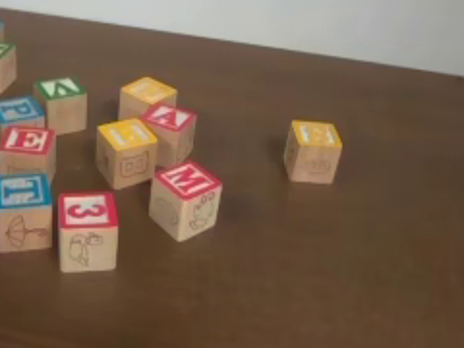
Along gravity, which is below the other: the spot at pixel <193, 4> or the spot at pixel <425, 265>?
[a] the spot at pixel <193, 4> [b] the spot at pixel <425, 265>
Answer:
[b]
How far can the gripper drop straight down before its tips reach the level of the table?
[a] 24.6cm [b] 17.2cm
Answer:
[b]
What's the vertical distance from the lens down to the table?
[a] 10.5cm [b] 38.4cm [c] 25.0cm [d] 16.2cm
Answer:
[c]
